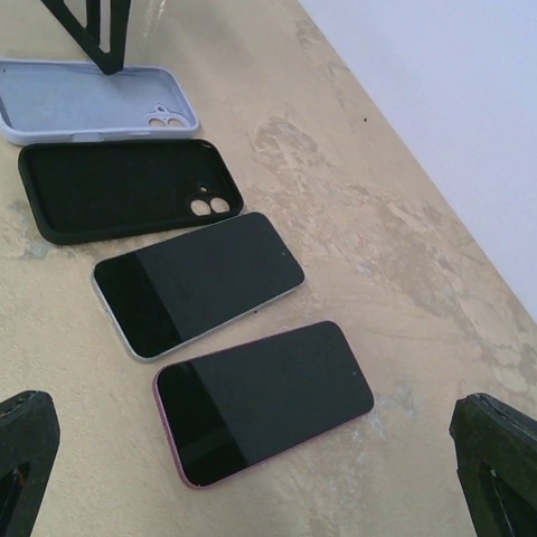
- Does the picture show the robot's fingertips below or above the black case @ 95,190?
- below
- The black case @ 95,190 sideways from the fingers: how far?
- 11.0 cm to the left
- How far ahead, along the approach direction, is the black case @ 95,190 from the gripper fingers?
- 21.8 cm
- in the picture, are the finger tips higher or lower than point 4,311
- lower
